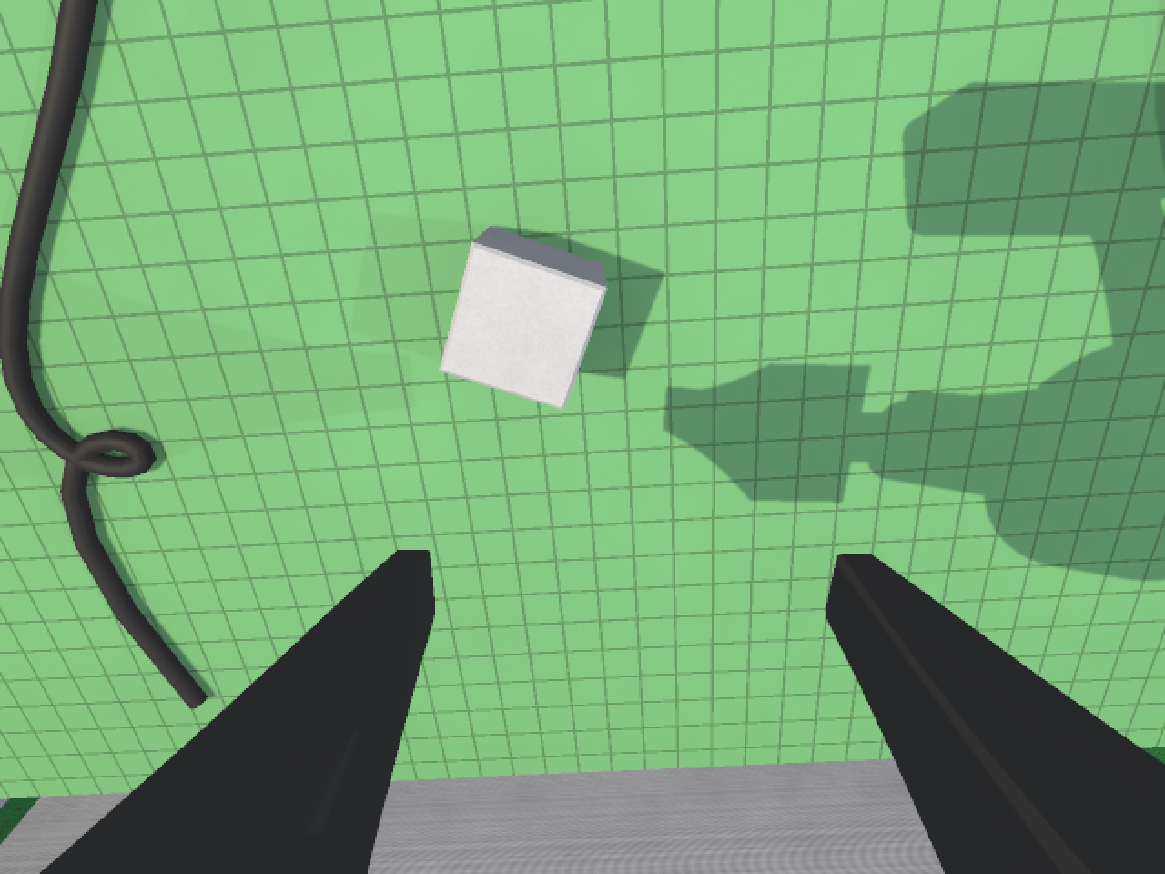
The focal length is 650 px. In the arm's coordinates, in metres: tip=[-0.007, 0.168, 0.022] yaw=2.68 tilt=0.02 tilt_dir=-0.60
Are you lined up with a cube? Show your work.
Cube: pixel (523, 317)
Where the gripper would land: (613, 382)
Error right in the image ≈ -0.023 m
Error up in the image ≈ 0.026 m
Image right, in the arm's axes = (cos(yaw), sin(yaw)) = (cos(2.68), sin(2.68)) = (-0.895, 0.445)
Image up, in the arm's axes = (-sin(yaw), cos(yaw)) = (-0.445, -0.895)
Move = error right * image right + error up * image up = -0.023 * (-0.895, 0.445) + 0.026 * (-0.445, -0.895) = (0.009, -0.034) m
Target = tip + move = (-0.007, 0.168) + (0.009, -0.034) = (0.002, 0.134) m
Distance to move = sqrt(0.009^2 + (-0.034)^2) = 0.035 m
Lined up (within 0.02 m)? 0.035 >= 0.02, so no
